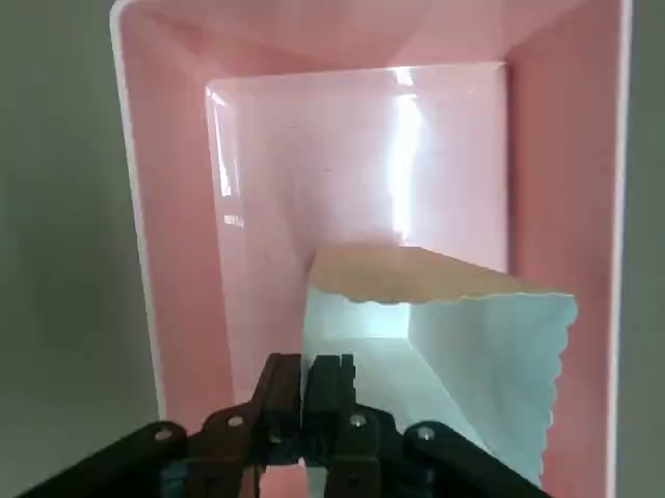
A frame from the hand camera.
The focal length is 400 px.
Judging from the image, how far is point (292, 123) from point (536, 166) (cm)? approx 16.8 cm
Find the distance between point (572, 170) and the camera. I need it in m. Roughly 0.225 m from the viewpoint.
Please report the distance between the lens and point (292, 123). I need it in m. Maybe 0.287 m.
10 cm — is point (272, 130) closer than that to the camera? No
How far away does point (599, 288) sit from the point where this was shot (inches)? Close to 8.2 in.
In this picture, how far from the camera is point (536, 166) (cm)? Roughly 26.0 cm from the viewpoint.
